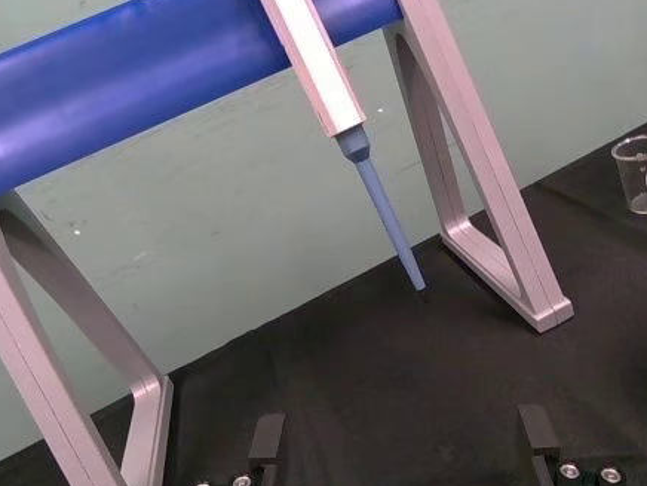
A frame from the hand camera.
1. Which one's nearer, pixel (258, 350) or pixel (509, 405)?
Pixel (509, 405).
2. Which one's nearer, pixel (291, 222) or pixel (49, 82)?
Pixel (49, 82).
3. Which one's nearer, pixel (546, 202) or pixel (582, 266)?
Pixel (582, 266).
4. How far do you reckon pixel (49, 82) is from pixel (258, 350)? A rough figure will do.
Roughly 26 centimeters.
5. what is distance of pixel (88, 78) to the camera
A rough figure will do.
Roughly 34 centimeters.
